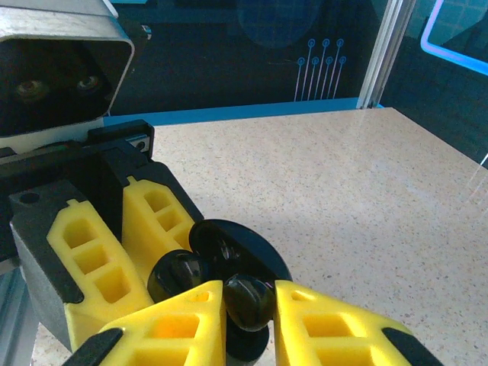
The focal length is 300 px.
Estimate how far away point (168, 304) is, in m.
0.075
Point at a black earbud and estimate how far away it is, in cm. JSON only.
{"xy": [248, 297], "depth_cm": 8.3}
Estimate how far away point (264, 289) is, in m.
0.084
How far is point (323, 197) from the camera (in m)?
0.448
